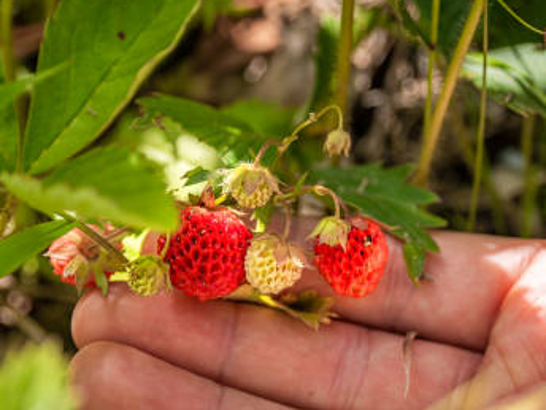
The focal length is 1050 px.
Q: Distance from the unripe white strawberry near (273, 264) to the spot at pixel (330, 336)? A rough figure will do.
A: Roughly 3 centimeters in a straight line.
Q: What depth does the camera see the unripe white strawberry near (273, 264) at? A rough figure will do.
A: Around 20 centimeters.
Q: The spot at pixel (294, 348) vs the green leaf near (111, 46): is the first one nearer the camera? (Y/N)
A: N
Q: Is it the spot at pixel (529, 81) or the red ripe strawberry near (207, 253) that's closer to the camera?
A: Closer: the red ripe strawberry near (207, 253)
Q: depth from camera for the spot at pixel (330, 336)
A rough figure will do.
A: Somewhere near 23 centimeters.
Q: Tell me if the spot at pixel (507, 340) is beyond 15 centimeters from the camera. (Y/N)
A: Y
